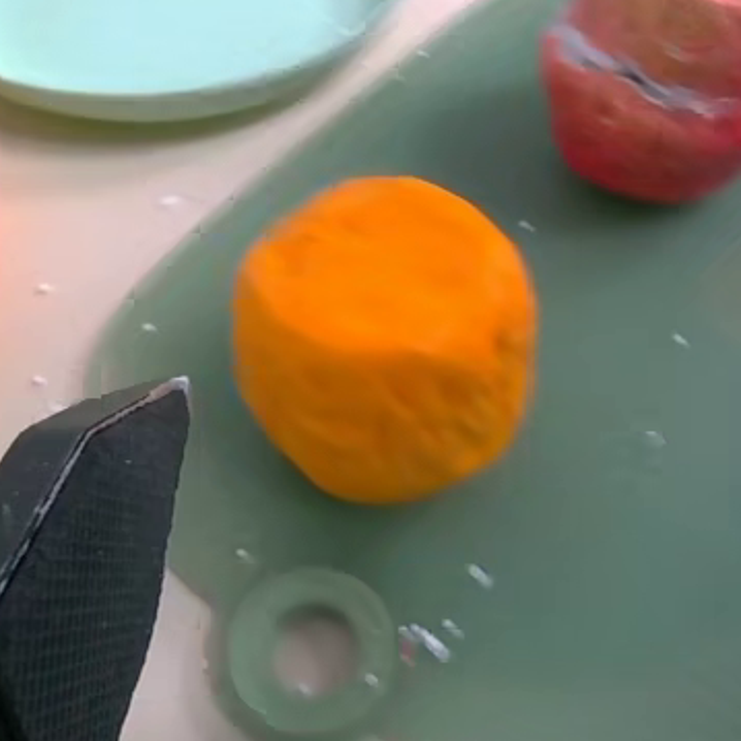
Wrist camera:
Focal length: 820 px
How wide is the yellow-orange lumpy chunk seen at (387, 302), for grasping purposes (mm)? 62 millimeters
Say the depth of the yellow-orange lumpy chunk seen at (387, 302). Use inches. 6.2 inches
